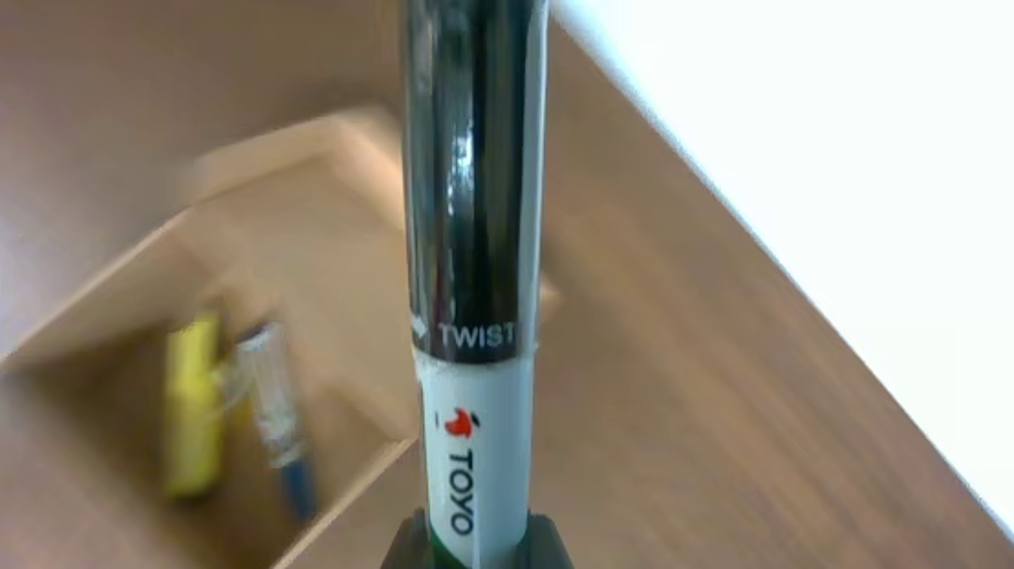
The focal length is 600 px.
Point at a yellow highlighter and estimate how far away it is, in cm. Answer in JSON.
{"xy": [191, 449], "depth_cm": 38.7}
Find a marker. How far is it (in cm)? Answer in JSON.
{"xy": [476, 39], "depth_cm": 5.5}
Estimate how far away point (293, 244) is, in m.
0.375
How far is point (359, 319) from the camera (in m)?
0.369
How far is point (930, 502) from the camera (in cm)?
48.5
